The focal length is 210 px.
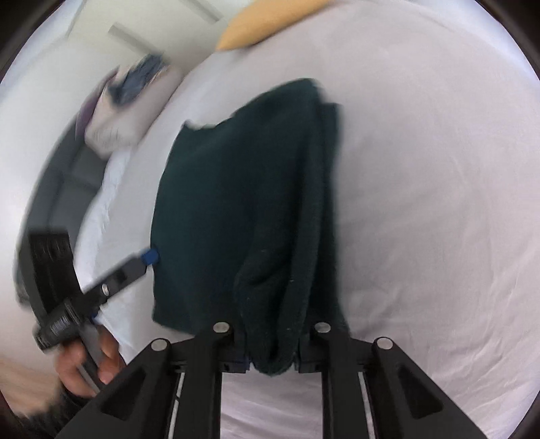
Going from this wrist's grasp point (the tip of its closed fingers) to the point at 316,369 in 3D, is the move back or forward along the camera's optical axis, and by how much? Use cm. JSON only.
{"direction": "back", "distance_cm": 6.3}

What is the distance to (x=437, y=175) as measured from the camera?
109 mm

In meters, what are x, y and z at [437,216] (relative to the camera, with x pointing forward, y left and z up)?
(0.104, -0.110, 0.011)

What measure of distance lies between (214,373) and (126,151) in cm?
143.5

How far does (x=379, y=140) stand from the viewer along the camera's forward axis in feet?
0.48

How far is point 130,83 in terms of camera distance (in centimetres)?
76.2

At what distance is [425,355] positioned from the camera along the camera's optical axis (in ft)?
0.27

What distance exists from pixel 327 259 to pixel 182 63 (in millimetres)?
2553

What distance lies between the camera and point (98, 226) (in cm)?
86.2

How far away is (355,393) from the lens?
0.144 ft

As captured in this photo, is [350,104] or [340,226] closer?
[340,226]

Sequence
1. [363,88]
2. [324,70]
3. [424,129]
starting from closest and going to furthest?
1. [424,129]
2. [363,88]
3. [324,70]

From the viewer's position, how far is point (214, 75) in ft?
1.84

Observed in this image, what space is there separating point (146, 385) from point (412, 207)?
0.553ft

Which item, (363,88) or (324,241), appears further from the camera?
(363,88)

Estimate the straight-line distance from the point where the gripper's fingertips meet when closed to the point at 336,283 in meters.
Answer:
0.04

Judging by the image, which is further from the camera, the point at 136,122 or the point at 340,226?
the point at 136,122

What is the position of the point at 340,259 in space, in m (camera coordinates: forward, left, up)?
(0.138, -0.049, -0.018)

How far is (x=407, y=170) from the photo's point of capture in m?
0.12

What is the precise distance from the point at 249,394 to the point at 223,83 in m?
0.63

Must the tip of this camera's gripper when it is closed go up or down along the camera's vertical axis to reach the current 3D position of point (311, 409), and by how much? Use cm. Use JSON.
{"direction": "down", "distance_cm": 9.2}

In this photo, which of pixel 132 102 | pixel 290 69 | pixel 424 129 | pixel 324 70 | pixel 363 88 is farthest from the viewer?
pixel 132 102

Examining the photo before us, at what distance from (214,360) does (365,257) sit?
11.1cm

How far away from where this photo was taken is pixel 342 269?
0.442ft

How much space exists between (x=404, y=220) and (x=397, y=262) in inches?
1.13

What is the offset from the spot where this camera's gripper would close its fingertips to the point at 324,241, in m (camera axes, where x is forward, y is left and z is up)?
(0.011, -0.037, 0.030)

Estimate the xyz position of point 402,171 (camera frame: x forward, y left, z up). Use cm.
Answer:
(12.7, -9.9, 4.6)
